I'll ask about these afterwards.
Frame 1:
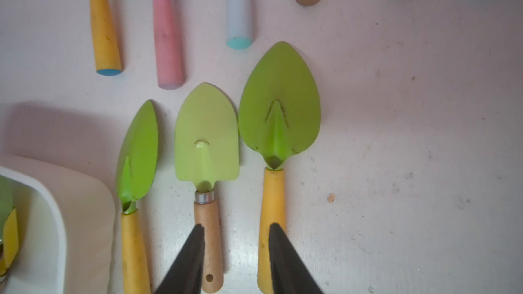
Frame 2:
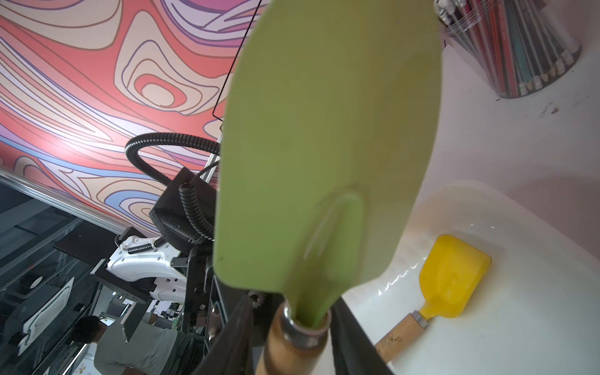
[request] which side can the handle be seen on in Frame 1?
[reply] left
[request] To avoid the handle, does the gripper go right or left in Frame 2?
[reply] left
